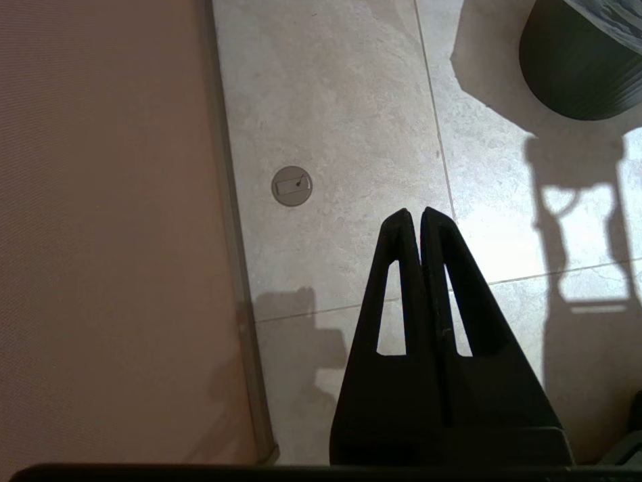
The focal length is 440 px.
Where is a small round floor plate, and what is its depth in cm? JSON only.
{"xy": [292, 185], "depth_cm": 62.6}
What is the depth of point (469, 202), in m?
0.622
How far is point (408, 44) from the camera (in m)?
0.642
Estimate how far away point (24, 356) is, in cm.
25.2
